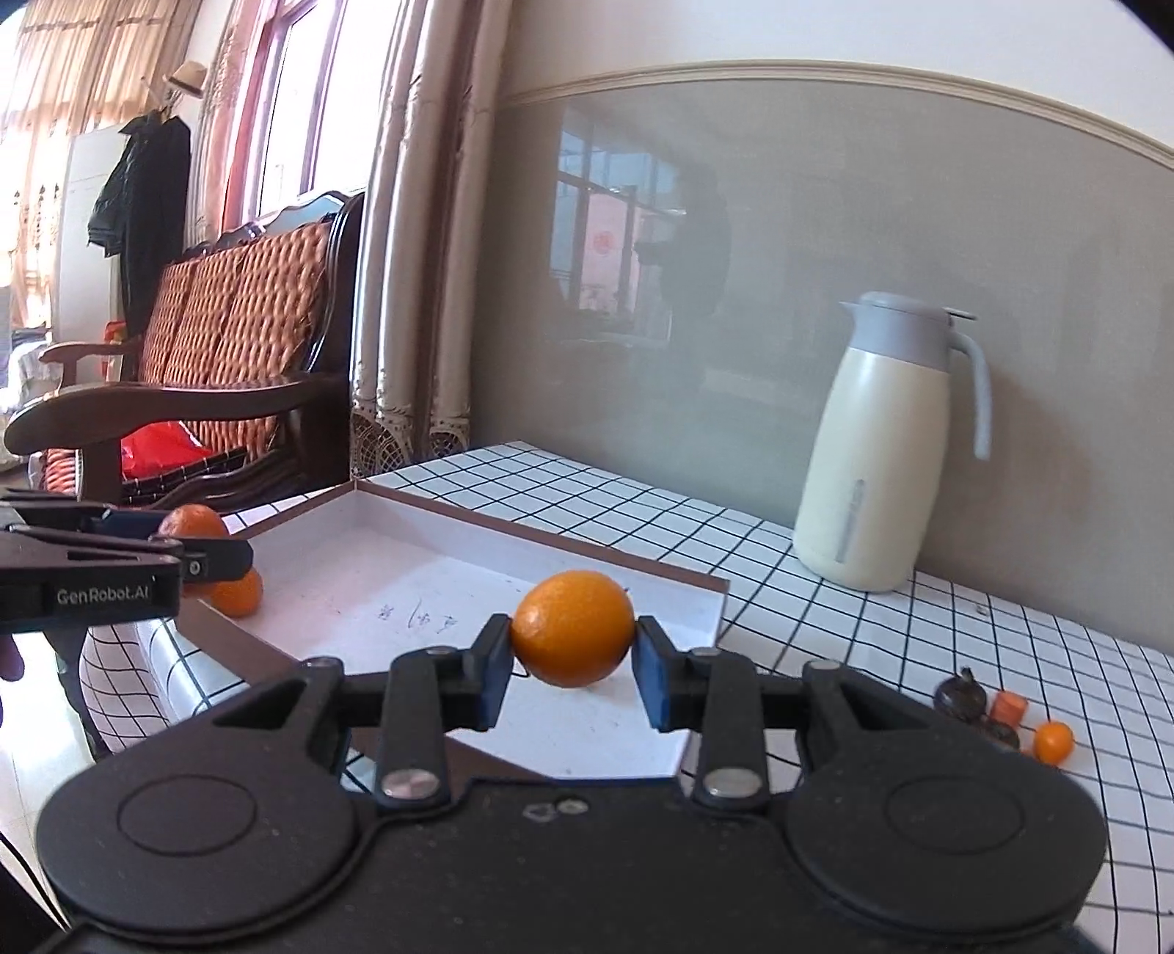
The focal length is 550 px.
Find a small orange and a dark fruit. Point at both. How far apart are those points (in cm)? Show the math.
Small orange: pixel (572, 627), depth ≈ 13.0 cm
Dark fruit: pixel (960, 697), depth ≈ 28.8 cm
Gap in the image plane ≈ 28.4 cm
Depth gap = 28.8 - 13.0 = 15.8 cm
Straight-line distance = √(gap in the image plane² + depth gap²) = √(28.4² + 15.8²) = 32.5 cm
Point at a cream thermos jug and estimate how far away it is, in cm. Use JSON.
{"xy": [878, 455], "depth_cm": 43.3}
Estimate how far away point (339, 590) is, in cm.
38.7
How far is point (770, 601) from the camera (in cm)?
44.7
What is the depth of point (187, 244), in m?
1.605
